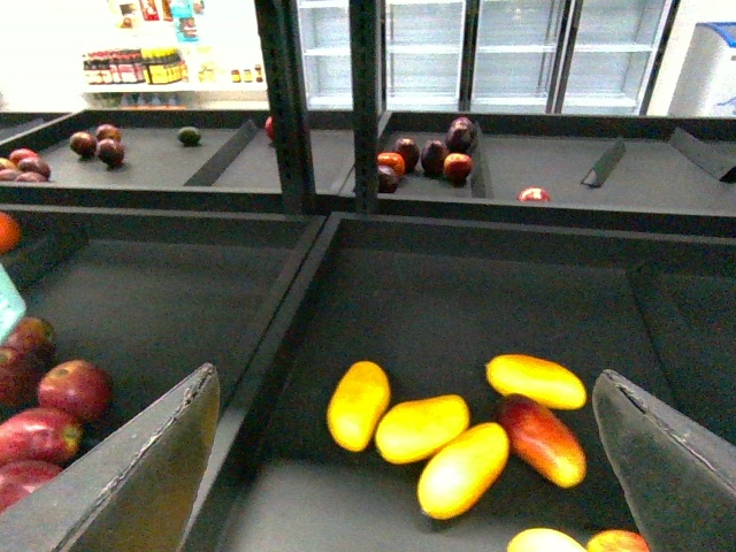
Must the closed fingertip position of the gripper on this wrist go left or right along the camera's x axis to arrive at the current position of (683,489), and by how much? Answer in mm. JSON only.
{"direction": "right", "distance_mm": 45}

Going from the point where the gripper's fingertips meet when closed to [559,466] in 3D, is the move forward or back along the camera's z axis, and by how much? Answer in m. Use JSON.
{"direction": "forward", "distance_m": 0.377}

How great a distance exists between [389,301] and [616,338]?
1.207 feet

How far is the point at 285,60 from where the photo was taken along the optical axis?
0.755m

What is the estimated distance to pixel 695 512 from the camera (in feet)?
0.241

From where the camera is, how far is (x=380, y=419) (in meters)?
0.566

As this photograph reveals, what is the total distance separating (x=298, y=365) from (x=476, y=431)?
281 millimetres

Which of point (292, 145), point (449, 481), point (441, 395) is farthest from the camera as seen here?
point (292, 145)

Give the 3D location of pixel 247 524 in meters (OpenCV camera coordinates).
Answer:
(-0.127, 0.257, 0.479)

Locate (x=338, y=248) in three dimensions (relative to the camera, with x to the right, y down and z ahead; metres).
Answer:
(-0.059, -0.064, 0.908)

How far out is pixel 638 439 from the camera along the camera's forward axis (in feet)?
0.279

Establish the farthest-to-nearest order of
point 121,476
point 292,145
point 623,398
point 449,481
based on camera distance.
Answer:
point 292,145 → point 449,481 → point 623,398 → point 121,476

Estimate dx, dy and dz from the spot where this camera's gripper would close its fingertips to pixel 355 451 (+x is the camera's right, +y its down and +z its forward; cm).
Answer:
(-2.3, 18.2, 44.8)

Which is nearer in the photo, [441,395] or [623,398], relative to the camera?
[623,398]

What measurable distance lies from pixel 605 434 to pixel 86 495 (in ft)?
0.312

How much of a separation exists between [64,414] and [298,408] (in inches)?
10.81

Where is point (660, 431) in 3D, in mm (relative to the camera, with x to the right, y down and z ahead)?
(51, 27, 80)

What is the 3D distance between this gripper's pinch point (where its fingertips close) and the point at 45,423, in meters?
0.563

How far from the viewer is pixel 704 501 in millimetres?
72

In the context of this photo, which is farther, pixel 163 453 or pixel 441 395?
pixel 441 395

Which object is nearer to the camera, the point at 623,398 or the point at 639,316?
the point at 623,398

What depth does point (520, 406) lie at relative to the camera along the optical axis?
533 mm

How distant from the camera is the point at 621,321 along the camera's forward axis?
2.441ft

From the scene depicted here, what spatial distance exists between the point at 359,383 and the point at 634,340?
1.446ft

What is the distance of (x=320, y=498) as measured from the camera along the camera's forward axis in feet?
1.646

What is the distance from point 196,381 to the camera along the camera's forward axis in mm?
89

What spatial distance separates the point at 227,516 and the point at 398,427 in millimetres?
206
